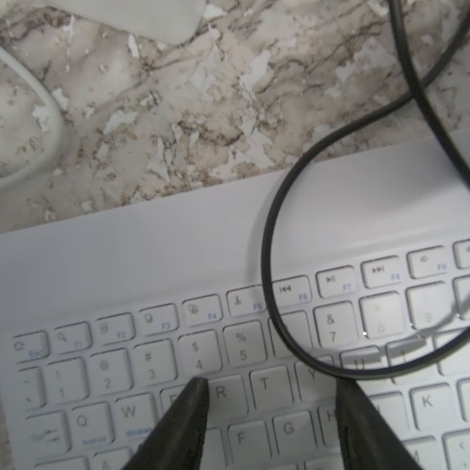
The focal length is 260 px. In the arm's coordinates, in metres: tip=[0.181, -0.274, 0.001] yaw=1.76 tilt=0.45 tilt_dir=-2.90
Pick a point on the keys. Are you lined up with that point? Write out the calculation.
Keys: at (264, 385)
Spot straight below the gripper: (270, 388)
Error right in the image ≈ -0.002 m
Error up in the image ≈ 0.004 m
Image right, in the arm's axes = (cos(yaw), sin(yaw)) = (cos(1.76), sin(1.76)) = (-0.188, 0.982)
Image up, in the arm's axes = (-sin(yaw), cos(yaw)) = (-0.982, -0.188)
Move = error right · image right + error up · image up = -0.002 · (-0.188, 0.982) + 0.004 · (-0.982, -0.188) = (-0.004, -0.003) m
Goal = tip + move = (0.181, -0.274) + (-0.004, -0.003) = (0.177, -0.277) m
Length of the move = √((-0.004)² + (-0.003)²) = 0.005 m
Lined up (within 0.02 m)? 0.005 < 0.02, so yes
